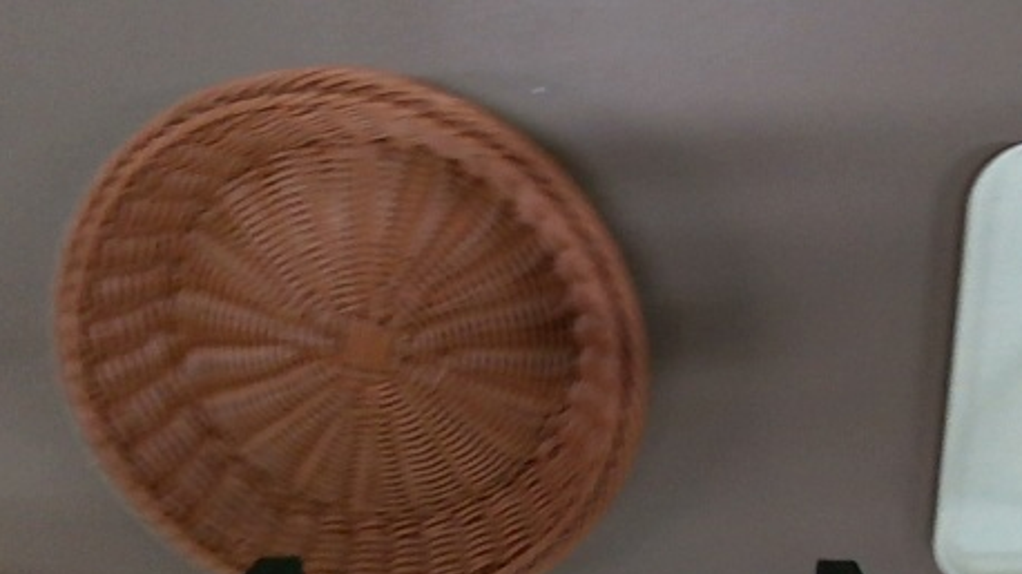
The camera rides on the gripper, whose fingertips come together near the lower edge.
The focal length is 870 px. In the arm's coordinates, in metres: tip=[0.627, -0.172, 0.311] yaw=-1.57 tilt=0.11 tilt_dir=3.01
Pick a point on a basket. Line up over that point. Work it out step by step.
Basket: pixel (353, 329)
Where the gripper would land: (609, 262)
Gap right in the image ≈ -0.140 m
Gap up in the image ≈ -0.047 m
Image right, in the arm's axes = (cos(yaw), sin(yaw)) = (cos(-1.57), sin(-1.57)) = (0.001, -1.000)
Image up, in the arm's axes = (-sin(yaw), cos(yaw)) = (1.000, 0.001)
Move = gap right · image right + gap up · image up = -0.140 · (0.001, -1.000) + (-0.047) · (1.000, 0.001) = (-0.047, 0.140) m
Goal = tip + move = (0.627, -0.172) + (-0.047, 0.140) = (0.580, -0.032) m
Length of the move = √((-0.047)² + 0.140²) = 0.148 m
Already lined up (within 0.02 m)? 0.148 ≥ 0.02, so no
